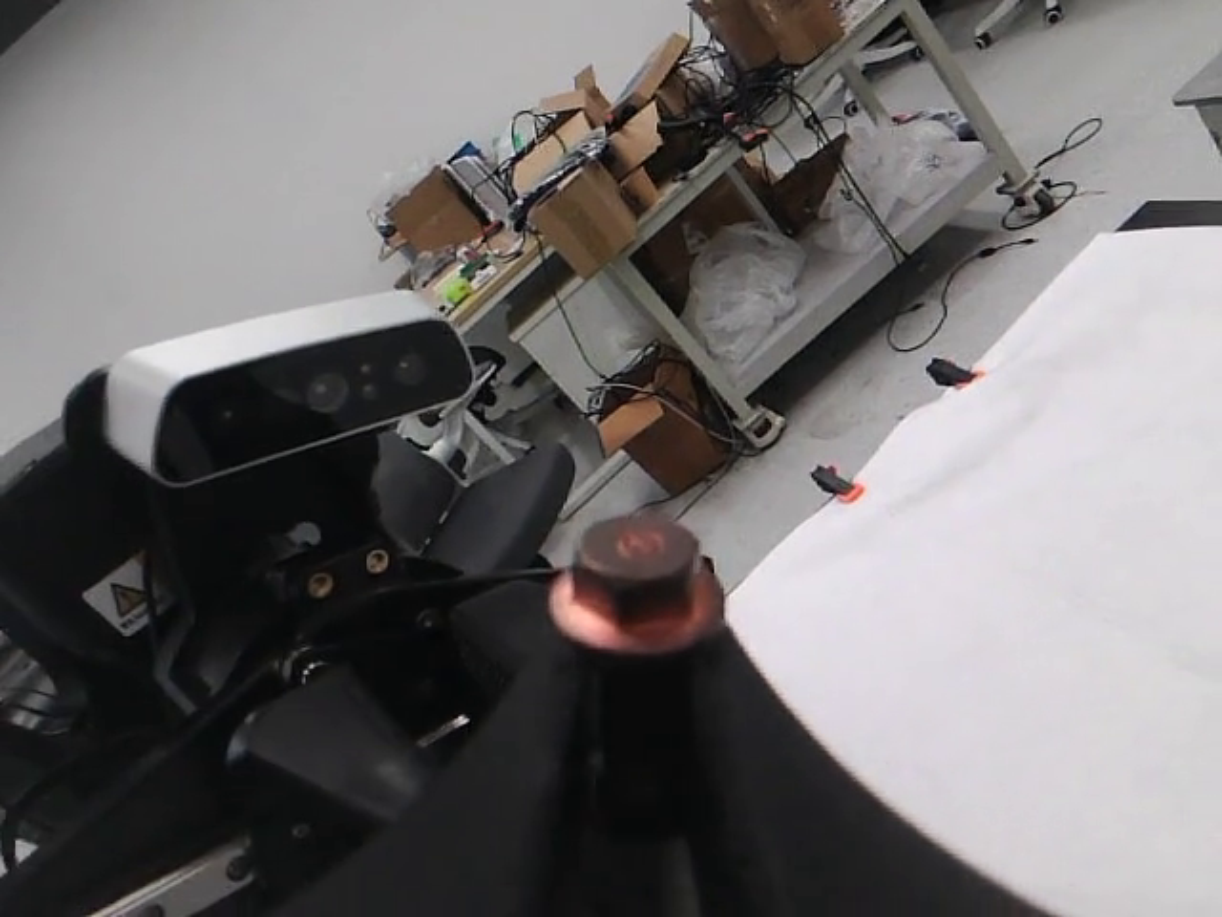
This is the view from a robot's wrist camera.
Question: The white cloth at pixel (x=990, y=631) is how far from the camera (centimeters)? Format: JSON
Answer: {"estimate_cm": 51.3}

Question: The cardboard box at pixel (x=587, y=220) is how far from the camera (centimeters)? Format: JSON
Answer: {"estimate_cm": 234.5}

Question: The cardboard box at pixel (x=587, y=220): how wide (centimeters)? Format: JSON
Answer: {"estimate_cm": 20.7}

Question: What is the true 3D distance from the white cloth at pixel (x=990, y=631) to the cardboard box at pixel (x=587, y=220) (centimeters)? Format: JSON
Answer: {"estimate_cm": 195.2}

